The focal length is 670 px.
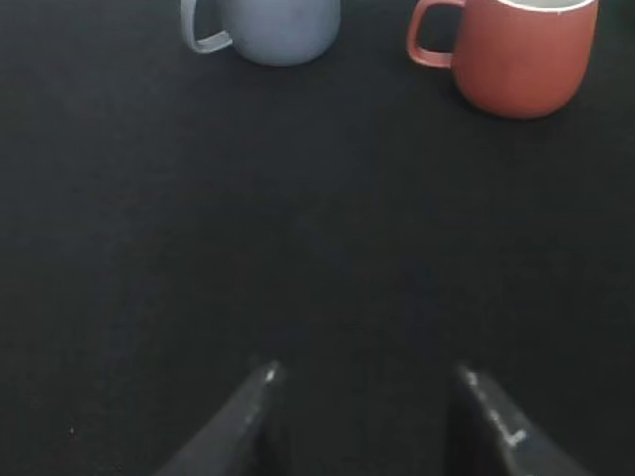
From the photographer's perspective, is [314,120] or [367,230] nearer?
[367,230]

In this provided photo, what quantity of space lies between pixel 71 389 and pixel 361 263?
0.511 ft

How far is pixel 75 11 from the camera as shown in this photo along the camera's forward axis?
0.543 meters

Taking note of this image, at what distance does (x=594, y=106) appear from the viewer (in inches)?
17.73

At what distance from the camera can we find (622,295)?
0.345 metres

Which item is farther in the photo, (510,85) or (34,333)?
(510,85)

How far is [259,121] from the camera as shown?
44.8 cm

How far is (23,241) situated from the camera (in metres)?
0.382

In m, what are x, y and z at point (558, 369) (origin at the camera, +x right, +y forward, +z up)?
(0.116, 0.317, -0.063)

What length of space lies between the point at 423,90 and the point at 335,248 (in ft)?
0.522

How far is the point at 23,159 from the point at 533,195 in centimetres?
31.4

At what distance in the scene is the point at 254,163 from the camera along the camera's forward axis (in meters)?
0.420

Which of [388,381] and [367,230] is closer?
[388,381]

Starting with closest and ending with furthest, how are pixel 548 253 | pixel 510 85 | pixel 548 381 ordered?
1. pixel 548 381
2. pixel 548 253
3. pixel 510 85

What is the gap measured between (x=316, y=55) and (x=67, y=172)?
0.192 metres

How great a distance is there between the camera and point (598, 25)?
0.520 m

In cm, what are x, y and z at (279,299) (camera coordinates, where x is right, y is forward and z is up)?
(-2.0, 35.0, -3.2)

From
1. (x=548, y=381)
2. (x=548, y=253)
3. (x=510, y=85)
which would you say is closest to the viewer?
(x=548, y=381)

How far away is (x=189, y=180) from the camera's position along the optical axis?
41.2 centimetres

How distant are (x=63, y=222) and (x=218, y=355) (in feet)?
0.434

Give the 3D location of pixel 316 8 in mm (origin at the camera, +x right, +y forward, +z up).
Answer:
(-1, 464, 159)

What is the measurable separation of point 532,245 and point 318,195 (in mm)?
127

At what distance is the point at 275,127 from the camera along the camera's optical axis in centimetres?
44.3
